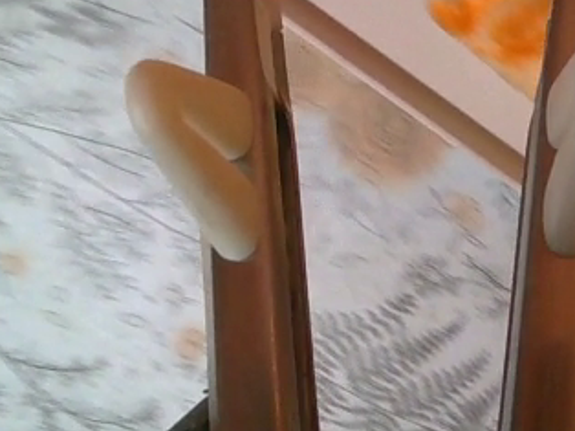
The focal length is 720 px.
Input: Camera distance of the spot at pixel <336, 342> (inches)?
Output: 11.3 in
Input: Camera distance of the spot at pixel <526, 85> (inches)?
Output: 8.4 in
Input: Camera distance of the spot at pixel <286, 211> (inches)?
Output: 3.4 in
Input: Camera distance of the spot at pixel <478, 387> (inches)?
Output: 11.2 in
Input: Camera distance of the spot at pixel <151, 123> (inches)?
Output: 3.1 in
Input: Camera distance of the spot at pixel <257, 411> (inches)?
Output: 3.0 in
